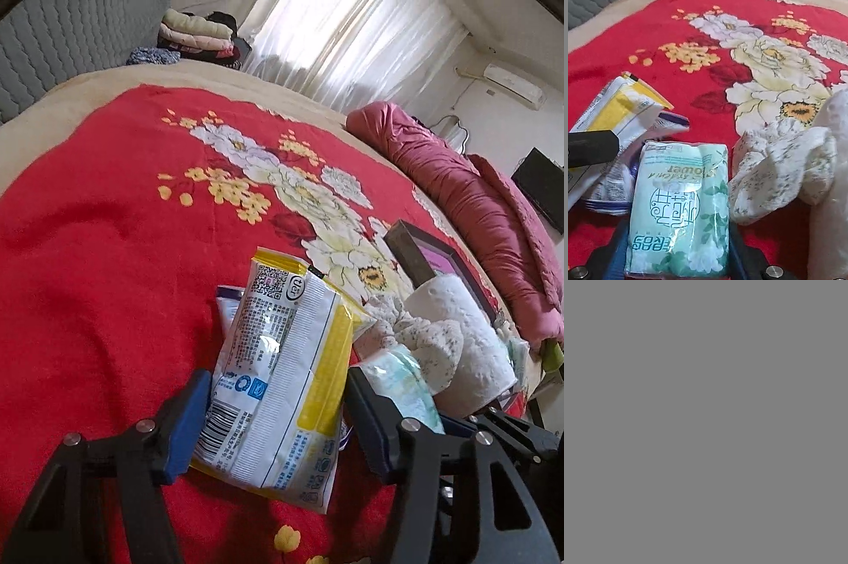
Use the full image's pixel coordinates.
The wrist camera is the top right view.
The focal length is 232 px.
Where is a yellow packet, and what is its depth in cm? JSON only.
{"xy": [608, 120], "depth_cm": 13.7}
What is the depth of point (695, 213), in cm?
10.8
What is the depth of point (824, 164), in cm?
9.9
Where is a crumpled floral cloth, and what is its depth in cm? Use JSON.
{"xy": [773, 173], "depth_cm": 10.6}
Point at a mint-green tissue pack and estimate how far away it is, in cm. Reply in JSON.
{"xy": [679, 203], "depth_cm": 11.2}
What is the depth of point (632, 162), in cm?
14.3
